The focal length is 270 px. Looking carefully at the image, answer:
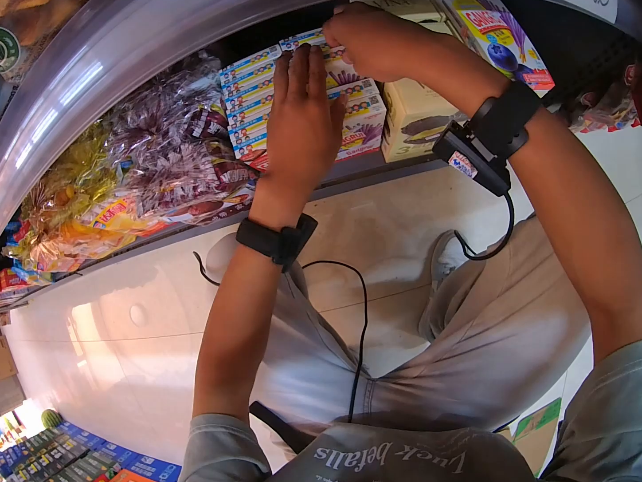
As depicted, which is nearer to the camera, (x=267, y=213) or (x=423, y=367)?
(x=267, y=213)

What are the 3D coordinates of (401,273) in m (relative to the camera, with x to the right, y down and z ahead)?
(0.189, 0.076, 0.625)

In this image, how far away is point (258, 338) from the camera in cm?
26.4

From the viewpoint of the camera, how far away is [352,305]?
0.640 metres

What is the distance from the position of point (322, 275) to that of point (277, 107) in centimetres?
46.3

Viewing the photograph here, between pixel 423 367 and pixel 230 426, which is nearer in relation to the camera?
pixel 230 426

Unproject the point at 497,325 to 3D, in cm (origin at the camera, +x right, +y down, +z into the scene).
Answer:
(18.1, 8.5, 22.7)

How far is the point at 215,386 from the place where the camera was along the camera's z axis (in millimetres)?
231

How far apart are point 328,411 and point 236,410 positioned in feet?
0.464

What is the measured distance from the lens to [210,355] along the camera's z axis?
235mm

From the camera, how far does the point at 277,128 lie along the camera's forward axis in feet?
0.814

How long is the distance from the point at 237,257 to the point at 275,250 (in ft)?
0.124

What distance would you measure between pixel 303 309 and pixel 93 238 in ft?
1.504

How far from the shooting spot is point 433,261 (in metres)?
0.604

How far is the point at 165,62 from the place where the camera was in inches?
3.84

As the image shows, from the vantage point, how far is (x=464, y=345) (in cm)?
26.0

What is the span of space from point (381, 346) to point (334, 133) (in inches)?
21.46

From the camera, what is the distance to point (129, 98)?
27.5 cm

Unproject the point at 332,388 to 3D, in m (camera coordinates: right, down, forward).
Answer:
(0.017, 0.196, 0.328)

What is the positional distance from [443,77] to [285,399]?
40.0cm
